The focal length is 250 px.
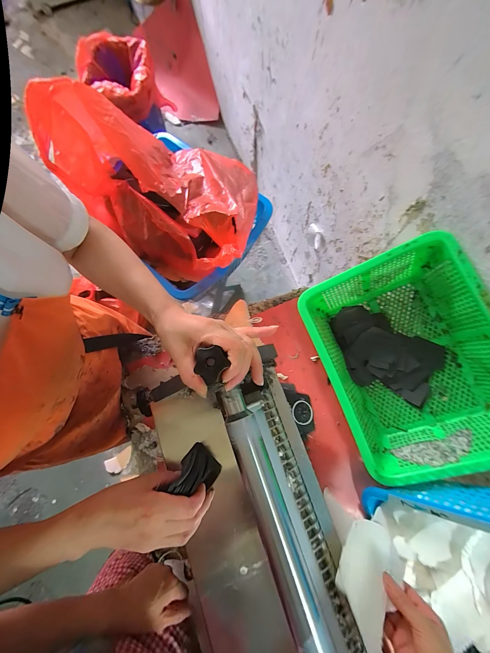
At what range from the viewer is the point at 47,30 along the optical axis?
1.28m

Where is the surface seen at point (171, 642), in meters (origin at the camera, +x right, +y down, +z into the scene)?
(-0.114, 0.490, 0.393)

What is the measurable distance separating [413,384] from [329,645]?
429 mm

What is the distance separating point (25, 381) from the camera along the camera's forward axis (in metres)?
0.22

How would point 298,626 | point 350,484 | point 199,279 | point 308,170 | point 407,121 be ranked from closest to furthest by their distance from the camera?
point 298,626
point 407,121
point 350,484
point 199,279
point 308,170

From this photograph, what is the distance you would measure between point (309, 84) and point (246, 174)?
26.6 cm

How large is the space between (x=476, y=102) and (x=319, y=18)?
14.55 inches

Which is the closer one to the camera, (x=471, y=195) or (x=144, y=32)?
(x=471, y=195)

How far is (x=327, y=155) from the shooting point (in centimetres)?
68.4

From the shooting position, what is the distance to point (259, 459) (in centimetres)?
33.5

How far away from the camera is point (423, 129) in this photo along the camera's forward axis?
0.42m

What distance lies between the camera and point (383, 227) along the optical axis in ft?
1.97

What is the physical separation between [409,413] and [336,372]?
19.7 cm

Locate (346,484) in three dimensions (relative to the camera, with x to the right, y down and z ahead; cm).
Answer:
(20.4, 31.8, 51.1)

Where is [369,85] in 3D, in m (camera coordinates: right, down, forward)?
(0.234, -0.455, 0.479)

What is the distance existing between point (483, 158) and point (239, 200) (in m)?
0.44

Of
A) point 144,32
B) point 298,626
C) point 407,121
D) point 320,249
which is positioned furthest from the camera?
point 144,32

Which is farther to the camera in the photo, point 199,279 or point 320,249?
point 320,249

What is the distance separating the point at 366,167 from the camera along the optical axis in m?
0.57

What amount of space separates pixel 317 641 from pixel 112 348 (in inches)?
19.28

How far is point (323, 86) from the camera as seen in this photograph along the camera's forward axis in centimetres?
58.7

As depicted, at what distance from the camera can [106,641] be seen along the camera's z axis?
33.9 cm

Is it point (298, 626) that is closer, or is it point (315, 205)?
point (298, 626)
